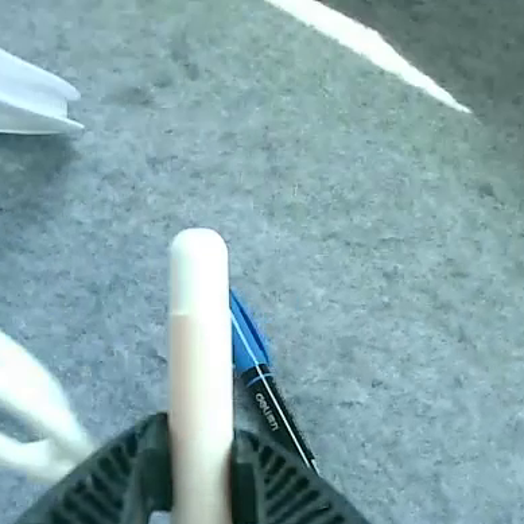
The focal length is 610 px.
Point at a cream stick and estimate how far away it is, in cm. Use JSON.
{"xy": [197, 325], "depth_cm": 12.3}
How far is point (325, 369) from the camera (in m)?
0.24
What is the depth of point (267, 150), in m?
0.29
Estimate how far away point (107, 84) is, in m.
0.30
